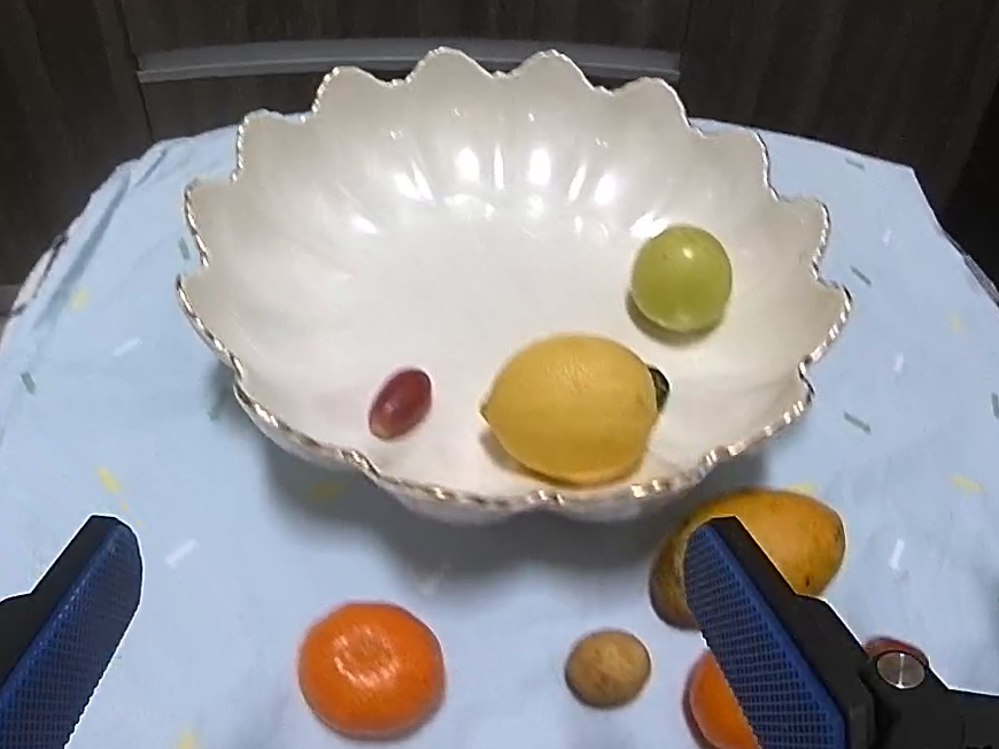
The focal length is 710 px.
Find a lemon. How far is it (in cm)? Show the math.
Position in the image: (570, 409)
Edges: (502, 370), (646, 442)
Size in pixels = √((646 − 502)² + (442 − 370)²) = 161 px
Physical size ≈ 5.8 cm
Distance from the camera = focal length × physical size / size in pixels = 710 × 5.8 / 161 = 25.6 cm
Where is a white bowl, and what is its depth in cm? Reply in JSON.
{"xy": [442, 217], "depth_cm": 37.9}
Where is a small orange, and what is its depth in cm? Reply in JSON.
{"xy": [372, 669], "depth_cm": 19.1}
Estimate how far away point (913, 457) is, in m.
0.26
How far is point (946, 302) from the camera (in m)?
0.32
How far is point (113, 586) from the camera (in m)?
0.09
